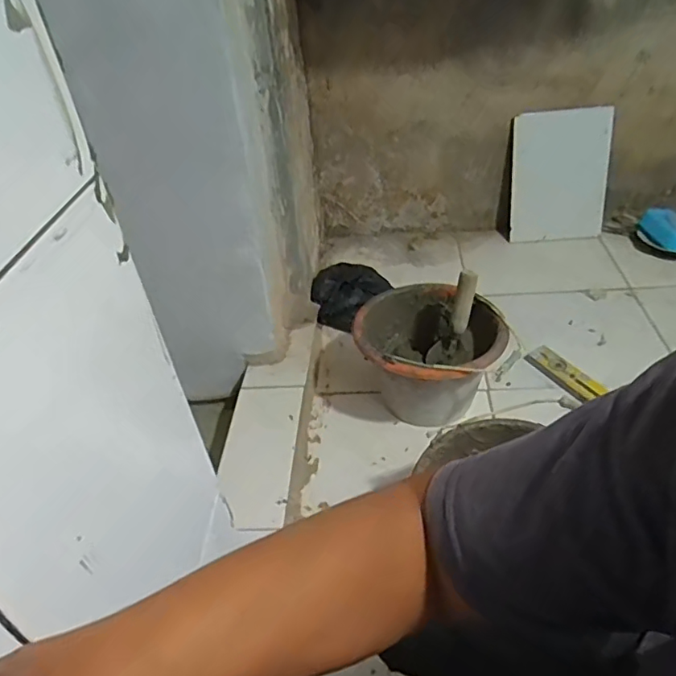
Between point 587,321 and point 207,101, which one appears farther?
point 587,321

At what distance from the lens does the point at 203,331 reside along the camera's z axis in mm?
1248

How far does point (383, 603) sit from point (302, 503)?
2.344ft

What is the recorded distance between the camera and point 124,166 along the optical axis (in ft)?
3.336

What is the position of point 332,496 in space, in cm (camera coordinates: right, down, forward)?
(-1.0, 29.2, 100.0)

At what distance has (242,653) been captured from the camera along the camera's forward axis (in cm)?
24.6

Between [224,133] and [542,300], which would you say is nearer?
[224,133]

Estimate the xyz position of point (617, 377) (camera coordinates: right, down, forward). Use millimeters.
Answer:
(657, 94, 1272)

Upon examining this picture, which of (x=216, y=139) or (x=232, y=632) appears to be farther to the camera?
(x=216, y=139)

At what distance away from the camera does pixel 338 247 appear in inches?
67.15

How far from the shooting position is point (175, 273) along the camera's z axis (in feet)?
3.838

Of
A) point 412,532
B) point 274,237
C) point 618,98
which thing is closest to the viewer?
point 412,532

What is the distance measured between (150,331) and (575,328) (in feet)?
3.636

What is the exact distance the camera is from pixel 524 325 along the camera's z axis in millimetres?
1334

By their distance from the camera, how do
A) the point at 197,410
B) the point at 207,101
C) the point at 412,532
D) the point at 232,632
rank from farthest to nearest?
the point at 197,410 → the point at 207,101 → the point at 412,532 → the point at 232,632

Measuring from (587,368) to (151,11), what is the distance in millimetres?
1161

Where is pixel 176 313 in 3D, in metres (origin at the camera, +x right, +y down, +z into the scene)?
(-0.362, -0.055, 1.219)

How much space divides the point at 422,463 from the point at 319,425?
365 mm

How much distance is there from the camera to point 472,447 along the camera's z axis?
2.727ft

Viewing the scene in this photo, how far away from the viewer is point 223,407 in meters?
1.352

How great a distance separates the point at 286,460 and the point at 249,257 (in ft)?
1.419

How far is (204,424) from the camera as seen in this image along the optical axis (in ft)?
4.395

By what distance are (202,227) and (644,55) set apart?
1.425 m
